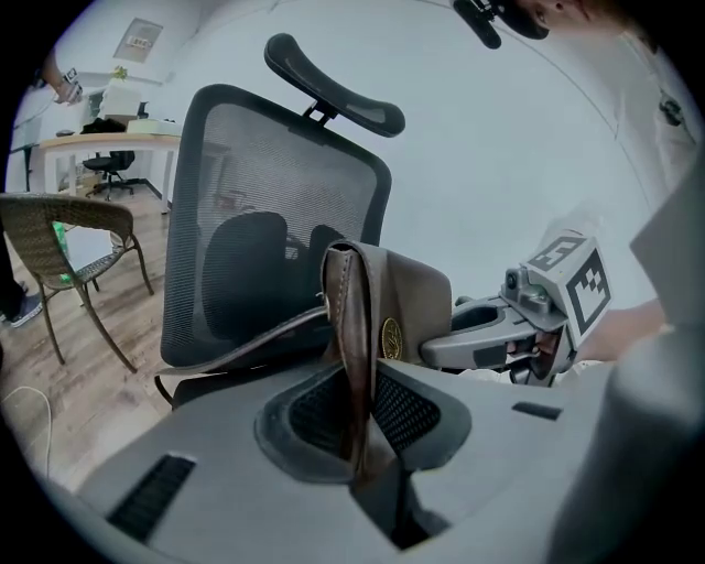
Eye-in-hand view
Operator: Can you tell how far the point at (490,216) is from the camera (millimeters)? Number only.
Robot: 573
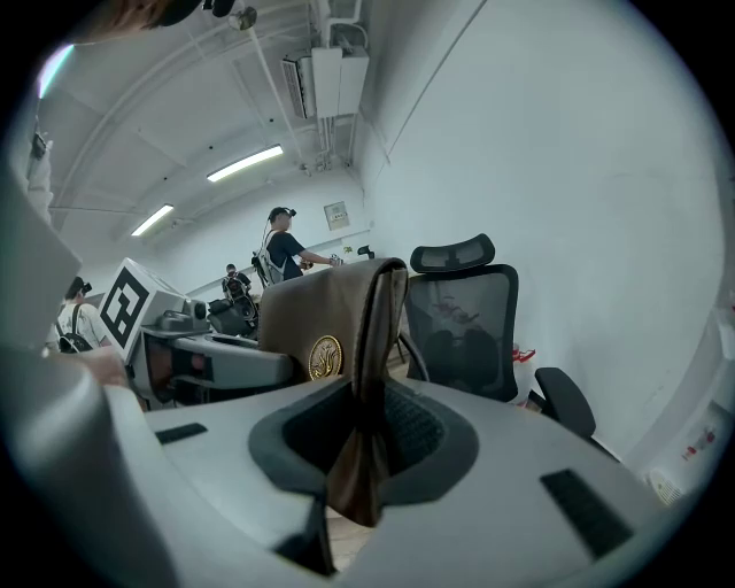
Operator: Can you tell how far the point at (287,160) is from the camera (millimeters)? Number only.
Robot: 2509
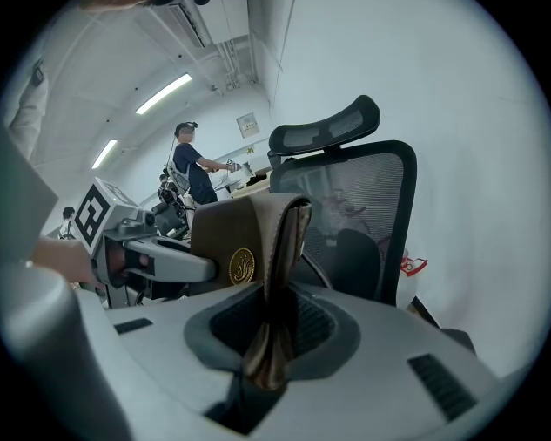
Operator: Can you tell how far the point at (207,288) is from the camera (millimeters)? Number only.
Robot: 137
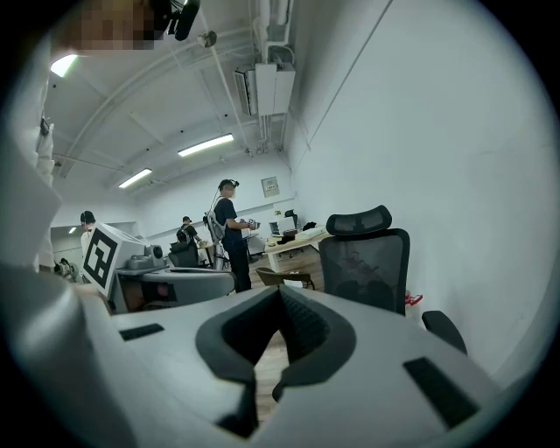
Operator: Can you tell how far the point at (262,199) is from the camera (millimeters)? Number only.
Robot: 3536
